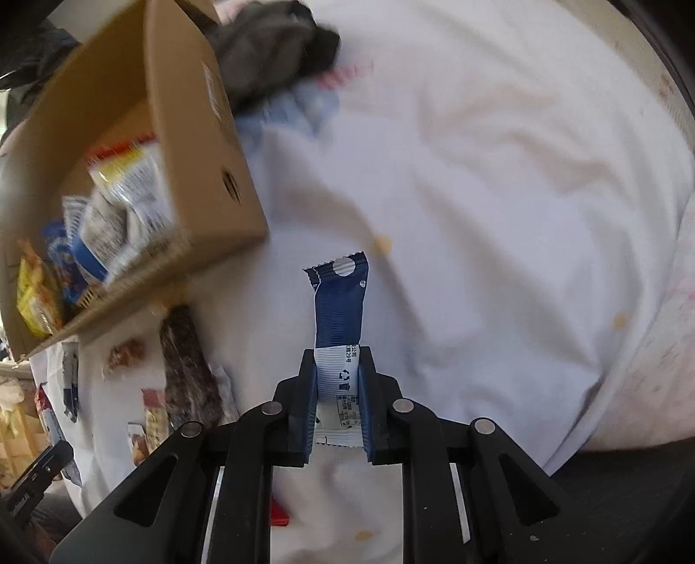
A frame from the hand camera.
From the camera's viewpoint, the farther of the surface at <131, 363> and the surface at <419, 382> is the surface at <131, 363>.
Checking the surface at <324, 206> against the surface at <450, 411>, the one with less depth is the surface at <450, 411>.
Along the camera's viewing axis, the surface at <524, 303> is 0.11 m out.
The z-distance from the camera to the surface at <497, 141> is 0.13 m.
